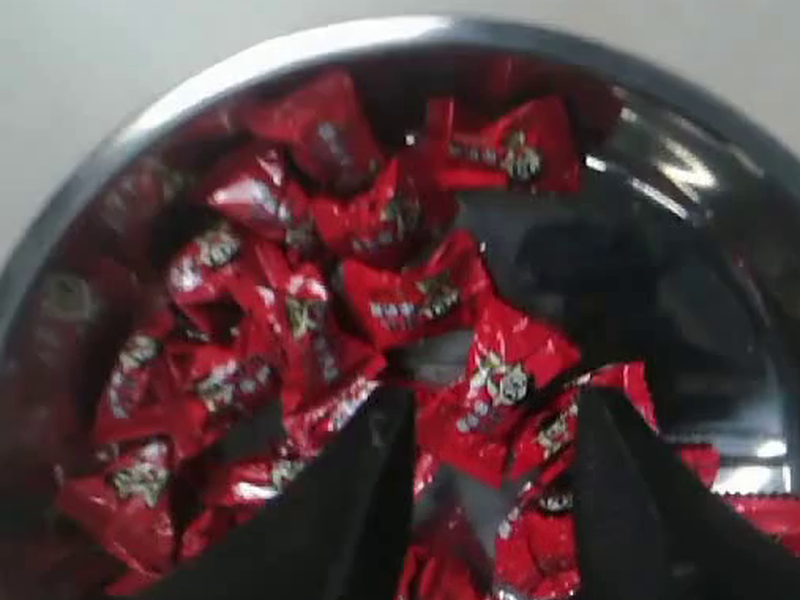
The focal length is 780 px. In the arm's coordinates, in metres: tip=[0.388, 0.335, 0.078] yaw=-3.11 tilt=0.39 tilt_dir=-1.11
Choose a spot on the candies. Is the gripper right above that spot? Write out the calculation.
Candies: pixel (396, 299)
Spot straight below the gripper: (544, 360)
Error right in the image ~ -0.038 m
Error up in the image ~ 0.014 m
Image right, in the arm's axes = (cos(yaw), sin(yaw)) = (cos(-3.11), sin(-3.11)) = (-1.000, -0.032)
Image up, in the arm's axes = (-sin(yaw), cos(yaw)) = (0.032, -1.000)
Move = error right * image right + error up * image up = -0.038 * (-1.000, -0.032) + 0.014 * (0.032, -1.000) = (0.038, -0.013) m
Target = tip + move = (0.388, 0.335) + (0.038, -0.013) = (0.426, 0.322) m
Distance to move = sqrt(0.038**2 + (-0.013)**2) = 0.040 m
Lined up (within 0.02 m)? 0.040 >= 0.02, so no
